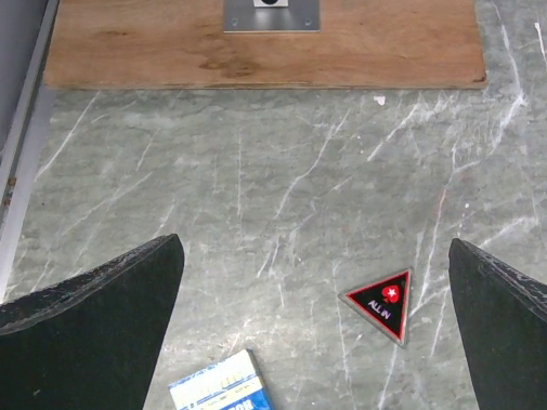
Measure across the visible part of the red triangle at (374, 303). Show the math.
Real size ≈ 5.4 cm
Opposite edges: (344, 301), (408, 307)
Apparent size = √((408 - 344)² + (307 - 301)²) = 64 px
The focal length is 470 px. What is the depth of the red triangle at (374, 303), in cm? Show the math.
Distance from the camera = focal length · real size / apparent size = 470 · 5.4 / 64 = 39.7 cm
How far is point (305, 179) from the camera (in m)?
0.441
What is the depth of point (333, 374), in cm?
38.2
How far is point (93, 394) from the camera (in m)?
0.096
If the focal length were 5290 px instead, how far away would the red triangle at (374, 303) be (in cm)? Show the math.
Distance from the camera = focal length · real size / apparent size = 5290 · 5.4 / 64 = 446.3 cm
